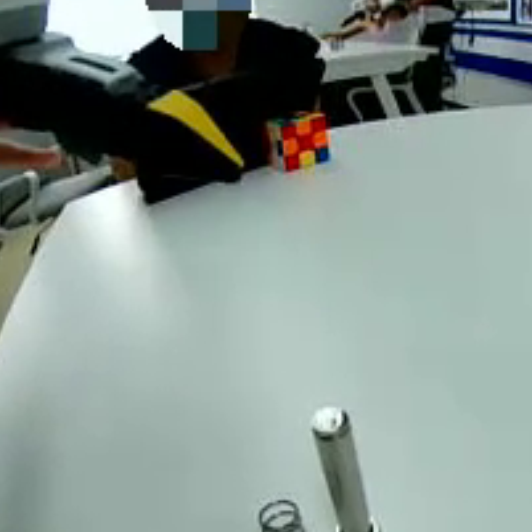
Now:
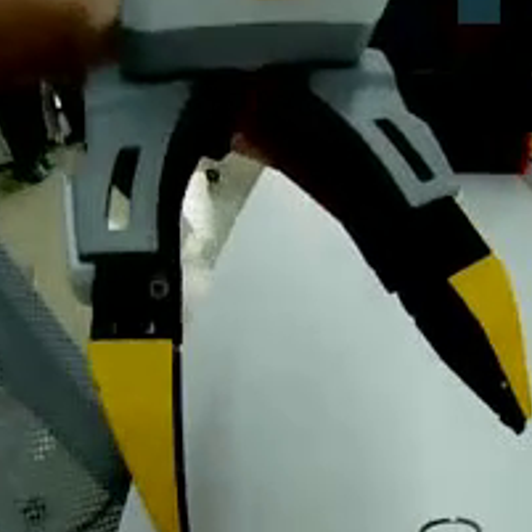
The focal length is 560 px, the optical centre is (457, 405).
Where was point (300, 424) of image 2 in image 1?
[78, 403]
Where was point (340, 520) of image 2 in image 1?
[112, 459]
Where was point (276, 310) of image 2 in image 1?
[58, 333]
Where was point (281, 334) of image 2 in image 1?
[62, 347]
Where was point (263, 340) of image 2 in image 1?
[47, 357]
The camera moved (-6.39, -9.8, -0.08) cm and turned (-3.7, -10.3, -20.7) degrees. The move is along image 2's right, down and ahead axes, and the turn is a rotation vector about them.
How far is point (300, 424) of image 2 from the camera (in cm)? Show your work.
In image 1: (78, 403)
Lens distortion: too large to triangulate
Estimated depth ≈ 30.0 cm
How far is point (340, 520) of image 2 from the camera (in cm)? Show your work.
In image 1: (112, 459)
Lens distortion: too large to triangulate
Estimated depth ≈ 26.2 cm
